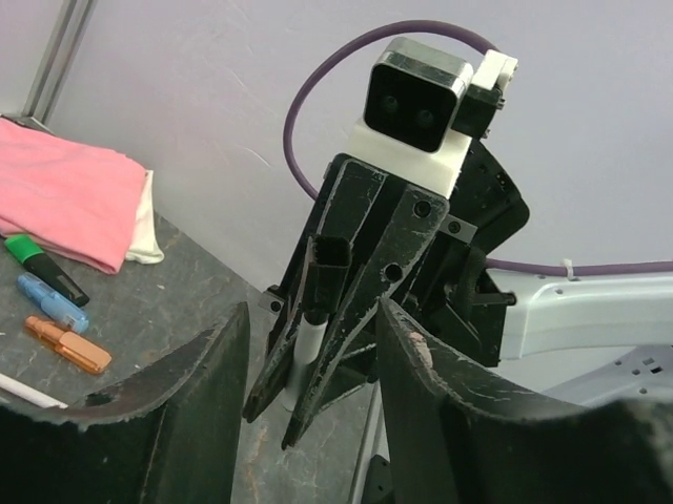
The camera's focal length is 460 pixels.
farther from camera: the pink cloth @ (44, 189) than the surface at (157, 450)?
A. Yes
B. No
A. Yes
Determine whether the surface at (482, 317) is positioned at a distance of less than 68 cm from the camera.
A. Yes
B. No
A. Yes
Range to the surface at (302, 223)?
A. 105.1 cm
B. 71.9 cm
B. 71.9 cm
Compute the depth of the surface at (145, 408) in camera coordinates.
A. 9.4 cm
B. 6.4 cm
B. 6.4 cm
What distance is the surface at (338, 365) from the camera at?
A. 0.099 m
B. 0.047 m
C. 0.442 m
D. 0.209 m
D. 0.209 m
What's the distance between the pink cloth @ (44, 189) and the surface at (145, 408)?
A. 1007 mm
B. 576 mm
B. 576 mm
